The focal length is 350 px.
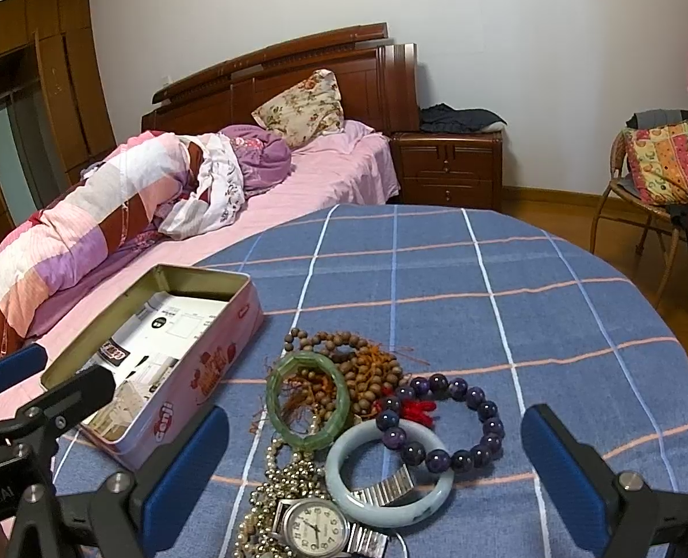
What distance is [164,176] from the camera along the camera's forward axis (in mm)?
948

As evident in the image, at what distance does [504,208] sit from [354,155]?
3.028 ft

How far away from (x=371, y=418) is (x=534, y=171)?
2.000 m

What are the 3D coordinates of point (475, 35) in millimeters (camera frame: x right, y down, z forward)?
(651, -1308, 1439)

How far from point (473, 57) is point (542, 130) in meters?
0.547

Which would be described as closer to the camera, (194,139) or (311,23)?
(194,139)

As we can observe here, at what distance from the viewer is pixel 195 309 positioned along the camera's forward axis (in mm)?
358

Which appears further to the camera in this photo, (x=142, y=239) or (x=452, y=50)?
(x=452, y=50)

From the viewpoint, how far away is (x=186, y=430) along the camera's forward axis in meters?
0.087

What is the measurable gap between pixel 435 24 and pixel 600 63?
917 mm

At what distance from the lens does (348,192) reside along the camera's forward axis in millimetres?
1188

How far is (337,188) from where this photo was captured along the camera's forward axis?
3.748ft

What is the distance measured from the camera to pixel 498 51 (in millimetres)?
1450

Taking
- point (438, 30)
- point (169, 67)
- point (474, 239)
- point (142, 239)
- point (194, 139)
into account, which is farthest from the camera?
point (169, 67)

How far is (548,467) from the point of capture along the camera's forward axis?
76mm

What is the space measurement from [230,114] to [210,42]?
2.114 feet

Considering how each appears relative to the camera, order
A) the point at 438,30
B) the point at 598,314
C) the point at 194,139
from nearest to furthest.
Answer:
the point at 598,314, the point at 194,139, the point at 438,30

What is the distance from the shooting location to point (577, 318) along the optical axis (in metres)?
0.252

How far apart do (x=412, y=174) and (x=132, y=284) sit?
58.99 inches

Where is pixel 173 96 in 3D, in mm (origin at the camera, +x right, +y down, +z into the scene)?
(-1235, -1323, 2078)

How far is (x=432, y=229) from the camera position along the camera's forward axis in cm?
41.3

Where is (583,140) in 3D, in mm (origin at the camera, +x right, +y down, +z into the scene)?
(1305, -812, 1527)

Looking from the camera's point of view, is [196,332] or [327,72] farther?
[327,72]
